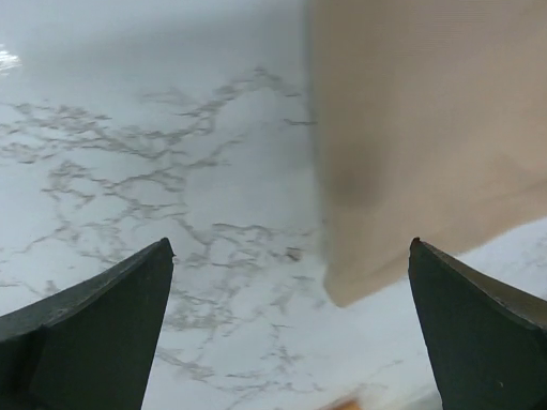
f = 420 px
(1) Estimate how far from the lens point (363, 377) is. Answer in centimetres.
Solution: Roughly 33.3 cm.
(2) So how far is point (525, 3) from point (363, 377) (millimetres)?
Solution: Best guess: 279 mm.
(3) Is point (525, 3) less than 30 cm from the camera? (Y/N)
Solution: Y.
